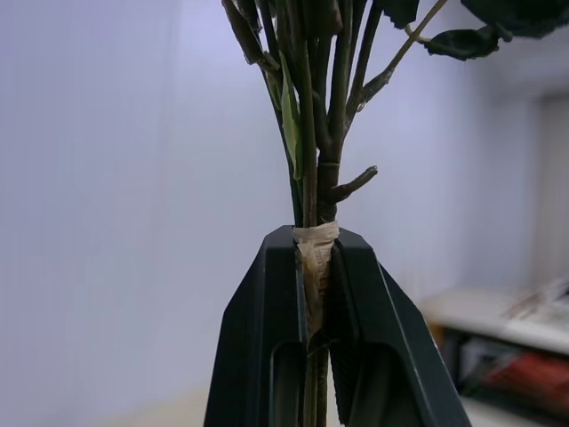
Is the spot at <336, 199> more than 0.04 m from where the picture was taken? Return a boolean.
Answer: True
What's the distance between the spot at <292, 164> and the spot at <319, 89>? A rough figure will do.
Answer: Around 0.02 m.
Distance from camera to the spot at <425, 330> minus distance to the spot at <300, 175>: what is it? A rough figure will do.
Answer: Around -0.02 m.
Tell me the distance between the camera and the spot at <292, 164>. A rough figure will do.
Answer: Around 0.09 m.
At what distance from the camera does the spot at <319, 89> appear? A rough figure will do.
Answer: Around 0.08 m.
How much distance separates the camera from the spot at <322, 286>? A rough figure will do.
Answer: Around 0.08 m.
